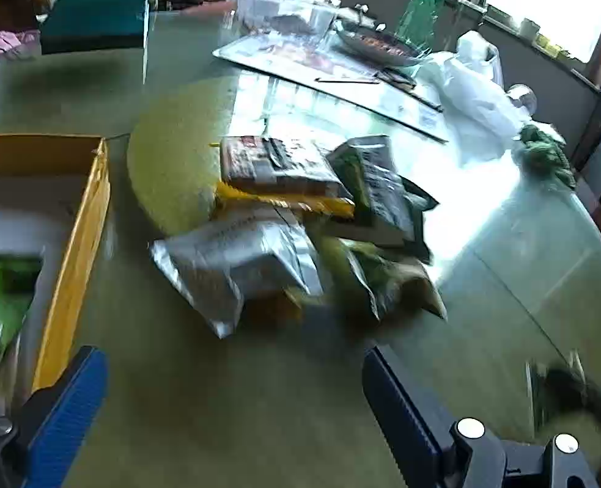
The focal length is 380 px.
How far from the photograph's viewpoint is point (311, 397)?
0.678 feet

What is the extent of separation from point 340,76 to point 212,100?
0.20 meters

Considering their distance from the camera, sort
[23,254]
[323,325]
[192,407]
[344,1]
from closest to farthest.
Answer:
[23,254], [192,407], [323,325], [344,1]

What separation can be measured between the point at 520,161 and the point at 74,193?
1.882ft

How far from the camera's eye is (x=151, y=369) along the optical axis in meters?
0.19

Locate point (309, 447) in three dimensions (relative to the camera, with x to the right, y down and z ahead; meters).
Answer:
(0.009, 0.111, 0.187)

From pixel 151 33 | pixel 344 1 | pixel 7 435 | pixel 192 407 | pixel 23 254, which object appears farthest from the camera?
pixel 344 1

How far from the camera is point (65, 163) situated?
0.680 ft

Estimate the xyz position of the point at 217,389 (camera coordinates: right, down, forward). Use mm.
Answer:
(-44, 81, 195)

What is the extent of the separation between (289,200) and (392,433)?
139mm

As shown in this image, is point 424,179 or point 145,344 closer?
point 145,344

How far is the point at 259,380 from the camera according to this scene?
0.674 ft

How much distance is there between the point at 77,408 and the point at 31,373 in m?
0.09

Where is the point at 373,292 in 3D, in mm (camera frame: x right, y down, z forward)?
(43, 27, 215)

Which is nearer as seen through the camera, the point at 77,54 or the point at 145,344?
the point at 145,344

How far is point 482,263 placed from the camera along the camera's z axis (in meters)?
0.32

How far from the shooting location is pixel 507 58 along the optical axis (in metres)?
1.25

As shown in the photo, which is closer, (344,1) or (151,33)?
(151,33)

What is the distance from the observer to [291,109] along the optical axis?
14.83 inches

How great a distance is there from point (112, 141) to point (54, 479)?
29.5 centimetres

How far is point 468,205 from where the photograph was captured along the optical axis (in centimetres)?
36.6

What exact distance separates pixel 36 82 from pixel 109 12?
12.4 cm

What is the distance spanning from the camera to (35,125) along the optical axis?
282mm
